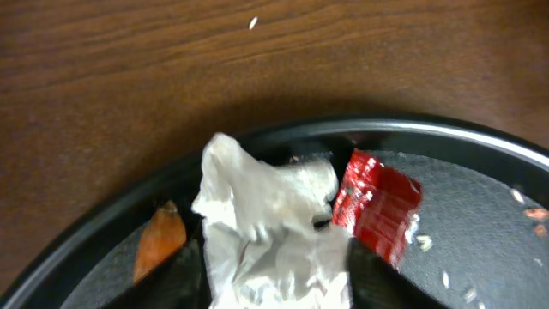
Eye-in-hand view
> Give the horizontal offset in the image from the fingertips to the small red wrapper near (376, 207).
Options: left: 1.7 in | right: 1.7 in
right: 1.7 in
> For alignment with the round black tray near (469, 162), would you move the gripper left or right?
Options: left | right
right
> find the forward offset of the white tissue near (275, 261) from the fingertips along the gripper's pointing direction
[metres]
0.009 m
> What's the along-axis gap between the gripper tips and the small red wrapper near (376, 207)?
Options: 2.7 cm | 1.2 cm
2.7 cm
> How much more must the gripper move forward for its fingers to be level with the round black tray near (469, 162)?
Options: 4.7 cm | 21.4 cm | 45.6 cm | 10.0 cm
4.7 cm
